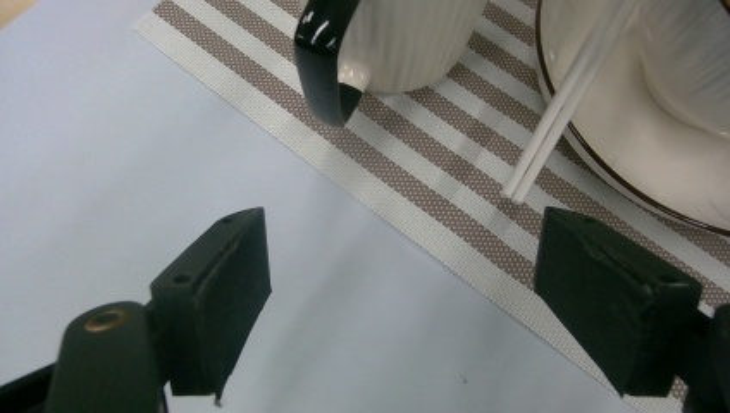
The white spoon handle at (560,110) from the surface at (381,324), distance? roughly 118 mm
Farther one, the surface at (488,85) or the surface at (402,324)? the surface at (488,85)
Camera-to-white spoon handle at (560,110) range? roughly 154 mm
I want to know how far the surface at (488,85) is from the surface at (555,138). roughly 61 mm
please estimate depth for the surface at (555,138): roughly 150 mm
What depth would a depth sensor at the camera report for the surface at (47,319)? roughly 159 mm
